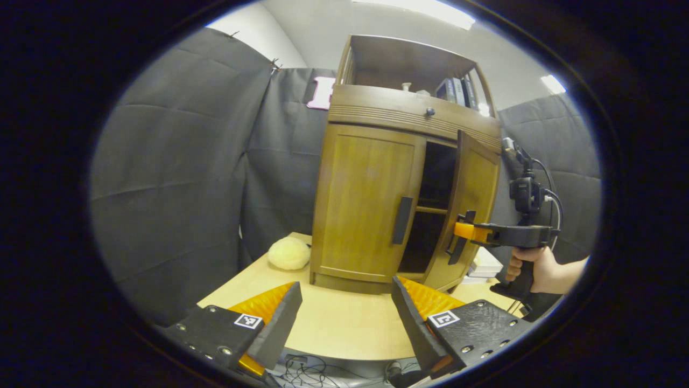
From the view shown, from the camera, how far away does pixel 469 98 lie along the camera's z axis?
467 mm

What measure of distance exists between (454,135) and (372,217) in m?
0.383

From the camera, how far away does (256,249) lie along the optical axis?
107.9 centimetres

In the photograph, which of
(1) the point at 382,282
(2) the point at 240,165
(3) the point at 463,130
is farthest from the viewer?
(2) the point at 240,165

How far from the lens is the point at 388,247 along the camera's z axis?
502 mm

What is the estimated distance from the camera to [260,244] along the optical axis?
1074 mm

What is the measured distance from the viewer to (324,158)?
47.2 cm

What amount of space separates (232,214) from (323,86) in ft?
3.728

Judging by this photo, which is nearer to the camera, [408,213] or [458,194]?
[458,194]

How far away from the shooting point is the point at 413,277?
551 mm

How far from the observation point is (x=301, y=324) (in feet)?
1.209

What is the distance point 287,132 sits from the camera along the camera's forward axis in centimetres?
102.0

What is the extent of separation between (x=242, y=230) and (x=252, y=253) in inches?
8.35

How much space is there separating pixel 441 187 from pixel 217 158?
1174 millimetres

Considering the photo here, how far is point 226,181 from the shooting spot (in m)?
0.789

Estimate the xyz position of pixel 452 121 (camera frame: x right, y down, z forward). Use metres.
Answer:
(0.337, -0.264, 0.406)

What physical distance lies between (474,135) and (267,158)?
109.2 cm

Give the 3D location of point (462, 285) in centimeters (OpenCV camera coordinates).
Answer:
(56.2, 47.8, 56.4)

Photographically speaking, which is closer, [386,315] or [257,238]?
[386,315]

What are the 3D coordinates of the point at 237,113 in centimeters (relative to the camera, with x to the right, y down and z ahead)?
(-63.3, -56.3, 76.8)

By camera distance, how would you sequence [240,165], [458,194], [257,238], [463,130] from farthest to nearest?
[257,238]
[240,165]
[463,130]
[458,194]

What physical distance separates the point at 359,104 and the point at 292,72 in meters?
1.023

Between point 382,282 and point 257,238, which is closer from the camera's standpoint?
point 382,282
